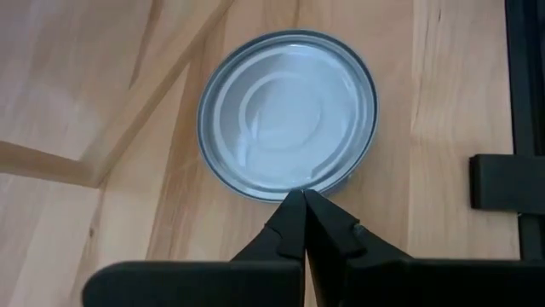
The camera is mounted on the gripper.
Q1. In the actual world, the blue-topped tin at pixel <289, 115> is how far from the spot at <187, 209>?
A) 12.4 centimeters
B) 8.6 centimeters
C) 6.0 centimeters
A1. B

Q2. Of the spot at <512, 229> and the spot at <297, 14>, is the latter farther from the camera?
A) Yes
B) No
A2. A

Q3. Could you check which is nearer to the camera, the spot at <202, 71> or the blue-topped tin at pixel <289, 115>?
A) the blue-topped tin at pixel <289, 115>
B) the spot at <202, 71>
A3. A

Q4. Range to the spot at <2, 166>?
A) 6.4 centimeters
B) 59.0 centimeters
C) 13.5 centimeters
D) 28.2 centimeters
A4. C

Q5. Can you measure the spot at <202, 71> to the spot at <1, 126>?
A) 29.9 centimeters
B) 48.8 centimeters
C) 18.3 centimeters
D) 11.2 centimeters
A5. C

